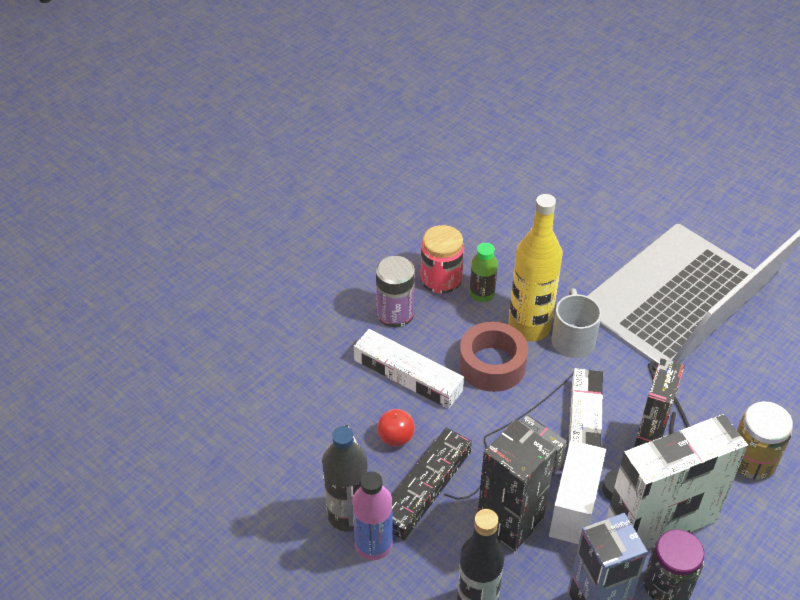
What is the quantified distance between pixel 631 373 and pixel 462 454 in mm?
351

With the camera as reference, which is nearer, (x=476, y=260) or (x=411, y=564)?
(x=411, y=564)

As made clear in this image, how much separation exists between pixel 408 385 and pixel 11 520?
66.2 cm

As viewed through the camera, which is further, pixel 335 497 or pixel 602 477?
pixel 602 477

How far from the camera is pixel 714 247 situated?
81.93 inches

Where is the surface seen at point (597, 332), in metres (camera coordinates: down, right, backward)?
(0.056, 0.339, -1.902)

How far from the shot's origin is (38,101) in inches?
94.26

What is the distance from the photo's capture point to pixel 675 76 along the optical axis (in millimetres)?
2452

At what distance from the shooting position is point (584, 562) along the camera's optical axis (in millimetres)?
1521

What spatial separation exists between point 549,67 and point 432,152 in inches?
15.47

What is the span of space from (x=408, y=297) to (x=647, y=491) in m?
0.574

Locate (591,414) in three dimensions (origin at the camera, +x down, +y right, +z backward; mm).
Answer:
(185, 309, -1791)

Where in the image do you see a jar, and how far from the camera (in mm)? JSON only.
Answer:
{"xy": [764, 439], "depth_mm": 1676}

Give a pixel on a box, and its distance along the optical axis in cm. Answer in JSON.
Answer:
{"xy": [427, 481], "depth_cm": 171.2}

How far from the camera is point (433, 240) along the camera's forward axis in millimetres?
1958

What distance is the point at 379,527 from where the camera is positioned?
159.3 centimetres

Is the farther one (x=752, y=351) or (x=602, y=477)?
(x=752, y=351)

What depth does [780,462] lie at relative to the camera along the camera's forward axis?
1.776 m

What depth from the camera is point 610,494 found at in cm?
171.8
